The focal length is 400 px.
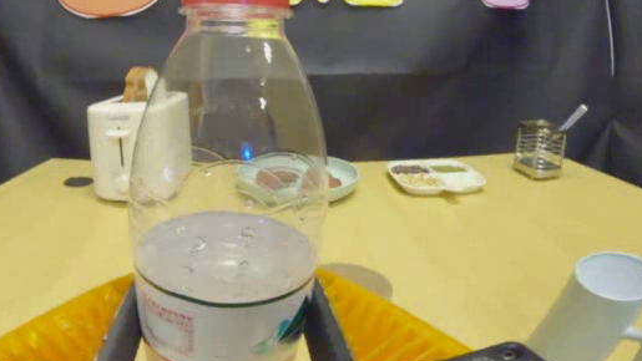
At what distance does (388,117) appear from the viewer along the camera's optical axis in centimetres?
87.9

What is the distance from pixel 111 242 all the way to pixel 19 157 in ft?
1.78

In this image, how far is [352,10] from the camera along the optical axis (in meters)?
0.79

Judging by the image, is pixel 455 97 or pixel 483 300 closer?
pixel 483 300

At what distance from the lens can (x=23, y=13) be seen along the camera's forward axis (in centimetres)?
61.9

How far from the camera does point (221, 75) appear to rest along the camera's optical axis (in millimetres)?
97

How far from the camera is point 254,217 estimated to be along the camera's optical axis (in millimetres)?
106

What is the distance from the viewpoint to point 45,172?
682 millimetres

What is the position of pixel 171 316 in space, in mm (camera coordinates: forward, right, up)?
(109, -41, -49)

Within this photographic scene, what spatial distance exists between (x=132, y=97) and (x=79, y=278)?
0.35 m

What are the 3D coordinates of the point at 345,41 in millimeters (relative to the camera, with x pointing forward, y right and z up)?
(807, 63, 331)

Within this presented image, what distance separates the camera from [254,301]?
0.361 feet

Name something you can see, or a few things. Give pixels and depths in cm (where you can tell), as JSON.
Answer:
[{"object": "white toaster", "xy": [119, 145], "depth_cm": 51.5}, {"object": "divided white dish", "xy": [434, 176], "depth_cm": 68.4}, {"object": "small plate", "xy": [334, 176]}, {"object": "small glass holder", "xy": [537, 147]}, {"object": "pale wooden table", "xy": [481, 257], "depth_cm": 45.4}, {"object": "bottle", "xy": [228, 207], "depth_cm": 10.3}]

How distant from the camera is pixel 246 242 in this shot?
0.349 ft

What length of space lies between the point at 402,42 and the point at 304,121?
0.81 metres

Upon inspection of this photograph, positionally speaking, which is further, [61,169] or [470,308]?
[61,169]

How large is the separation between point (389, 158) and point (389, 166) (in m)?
0.18

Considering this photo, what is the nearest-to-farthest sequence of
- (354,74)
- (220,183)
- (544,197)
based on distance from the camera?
1. (220,183)
2. (544,197)
3. (354,74)
